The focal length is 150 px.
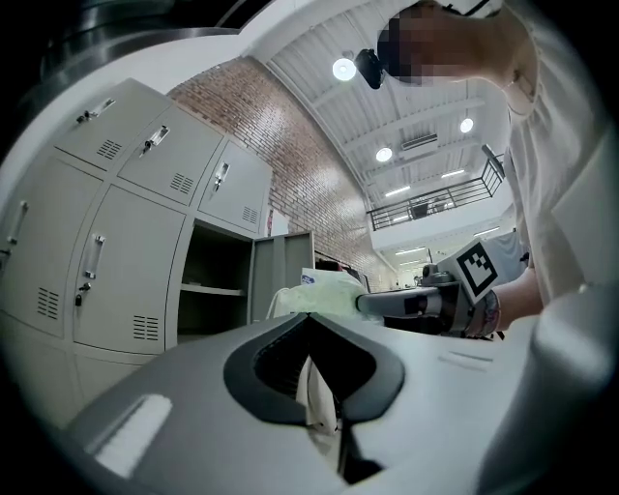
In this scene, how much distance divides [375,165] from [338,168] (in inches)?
87.55

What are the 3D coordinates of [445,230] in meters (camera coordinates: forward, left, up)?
(3.341, -3.955, 0.442)

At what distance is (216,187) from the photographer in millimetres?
485

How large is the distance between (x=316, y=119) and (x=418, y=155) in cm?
359.3

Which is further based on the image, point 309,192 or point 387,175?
point 387,175

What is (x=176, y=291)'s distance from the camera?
1.038 feet

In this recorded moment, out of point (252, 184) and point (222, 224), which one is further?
point (252, 184)

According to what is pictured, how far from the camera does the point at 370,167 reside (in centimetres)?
484.3

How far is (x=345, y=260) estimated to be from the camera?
2.573 metres

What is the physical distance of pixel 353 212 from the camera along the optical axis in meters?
3.803

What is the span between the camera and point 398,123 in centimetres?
315.8

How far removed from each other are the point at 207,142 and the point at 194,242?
17.36 inches

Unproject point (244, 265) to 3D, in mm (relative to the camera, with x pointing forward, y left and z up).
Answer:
(601, 285, -86)

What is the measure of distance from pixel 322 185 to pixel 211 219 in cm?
227.4

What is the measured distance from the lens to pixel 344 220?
9.791 ft

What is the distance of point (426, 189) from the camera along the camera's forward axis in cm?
451.2

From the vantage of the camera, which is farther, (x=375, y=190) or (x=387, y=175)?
(x=375, y=190)

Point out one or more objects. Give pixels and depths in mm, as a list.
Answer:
- bag (324,289): 188 mm
